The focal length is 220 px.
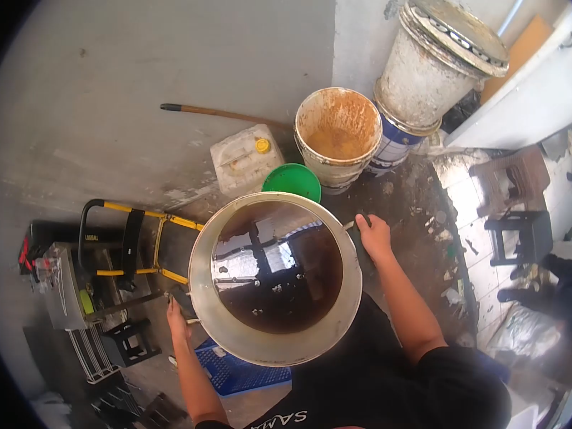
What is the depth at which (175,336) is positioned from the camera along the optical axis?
1.530 feet

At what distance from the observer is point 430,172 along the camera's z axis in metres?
1.262

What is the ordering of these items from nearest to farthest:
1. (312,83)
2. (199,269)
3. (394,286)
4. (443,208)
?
(394,286)
(199,269)
(312,83)
(443,208)

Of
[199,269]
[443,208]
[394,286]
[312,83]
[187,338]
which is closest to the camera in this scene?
[394,286]

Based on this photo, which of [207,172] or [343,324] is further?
[207,172]

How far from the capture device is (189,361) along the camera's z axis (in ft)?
1.421

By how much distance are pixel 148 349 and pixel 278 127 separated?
187.5 cm

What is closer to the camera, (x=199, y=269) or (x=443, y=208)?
(x=199, y=269)

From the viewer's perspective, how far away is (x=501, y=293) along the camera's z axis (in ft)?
3.147

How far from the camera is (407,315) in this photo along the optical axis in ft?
1.134

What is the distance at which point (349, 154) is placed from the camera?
0.955m

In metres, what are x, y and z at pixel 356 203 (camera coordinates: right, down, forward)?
(0.456, -0.070, 1.371)

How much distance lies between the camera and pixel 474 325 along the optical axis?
3.283 ft

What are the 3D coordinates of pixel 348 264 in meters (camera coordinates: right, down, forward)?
(0.160, 0.130, 0.545)

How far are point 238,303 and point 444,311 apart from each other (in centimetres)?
143.1

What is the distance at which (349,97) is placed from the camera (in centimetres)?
72.4

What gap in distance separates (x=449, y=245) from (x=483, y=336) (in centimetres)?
81.1

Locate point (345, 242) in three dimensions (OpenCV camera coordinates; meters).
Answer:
(0.154, 0.072, 0.553)

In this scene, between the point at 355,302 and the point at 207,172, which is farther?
the point at 207,172

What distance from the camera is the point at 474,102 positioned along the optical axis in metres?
0.728

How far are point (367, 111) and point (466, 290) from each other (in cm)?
139.0

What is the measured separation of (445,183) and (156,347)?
8.409 ft

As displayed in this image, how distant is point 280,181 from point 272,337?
505 millimetres
